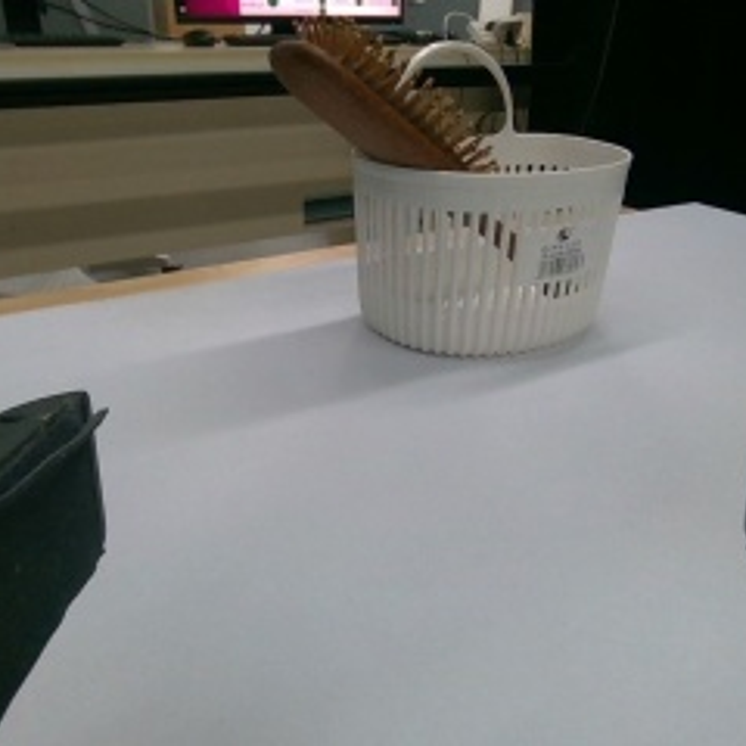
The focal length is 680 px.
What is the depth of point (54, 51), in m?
1.33
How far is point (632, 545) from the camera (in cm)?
23.8
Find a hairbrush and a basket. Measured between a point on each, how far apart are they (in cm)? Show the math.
Hairbrush: at (402, 122), depth ≈ 31.3 cm
Basket: at (486, 244), depth ≈ 33.8 cm
Gap in the image plane ≈ 6.8 cm
Depth gap = 33.8 − 31.3 = 2.5 cm
Straight-line distance = √(gap in the image plane² + depth gap²) = √(6.8² + 2.5²) = 7.2 cm
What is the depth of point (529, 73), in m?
1.42
